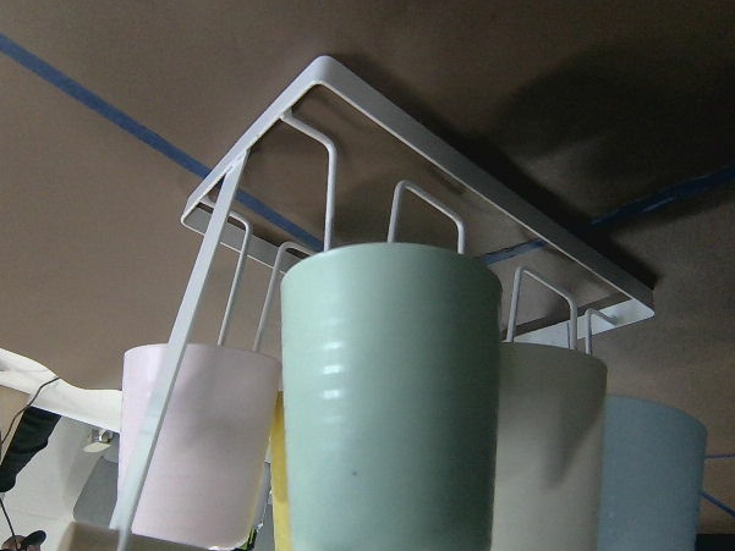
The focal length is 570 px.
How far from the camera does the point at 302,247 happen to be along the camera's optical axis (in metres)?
0.304

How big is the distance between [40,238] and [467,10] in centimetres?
29.6

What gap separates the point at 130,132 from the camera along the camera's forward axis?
0.260m

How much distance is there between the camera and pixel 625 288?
29.5 cm

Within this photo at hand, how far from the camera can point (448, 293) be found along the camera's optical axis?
0.160 m

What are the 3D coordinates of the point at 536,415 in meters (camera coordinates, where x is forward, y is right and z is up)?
(0.199, 0.059, -0.049)

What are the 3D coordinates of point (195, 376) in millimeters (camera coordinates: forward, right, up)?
(245, -74, -44)

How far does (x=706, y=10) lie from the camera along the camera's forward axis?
0.585 ft

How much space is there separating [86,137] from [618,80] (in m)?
0.231

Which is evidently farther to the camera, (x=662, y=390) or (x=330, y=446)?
(x=662, y=390)

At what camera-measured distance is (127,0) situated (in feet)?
0.660

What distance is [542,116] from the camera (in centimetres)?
22.2

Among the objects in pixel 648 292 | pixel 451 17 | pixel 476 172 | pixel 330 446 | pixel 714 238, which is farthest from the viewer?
pixel 648 292

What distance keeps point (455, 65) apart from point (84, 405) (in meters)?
1.096

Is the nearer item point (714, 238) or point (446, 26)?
point (446, 26)

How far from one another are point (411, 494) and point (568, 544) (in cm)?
8.3

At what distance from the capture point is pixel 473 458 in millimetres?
153

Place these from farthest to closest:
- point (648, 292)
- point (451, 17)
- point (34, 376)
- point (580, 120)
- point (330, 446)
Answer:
point (34, 376), point (648, 292), point (580, 120), point (451, 17), point (330, 446)

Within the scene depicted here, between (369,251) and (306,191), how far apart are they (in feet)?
0.422

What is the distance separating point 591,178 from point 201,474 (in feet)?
0.683

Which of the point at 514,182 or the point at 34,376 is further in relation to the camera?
the point at 34,376

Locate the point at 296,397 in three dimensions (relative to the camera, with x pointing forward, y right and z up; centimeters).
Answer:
(16.5, -2.1, -3.5)

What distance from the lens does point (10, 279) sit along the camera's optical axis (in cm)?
40.8
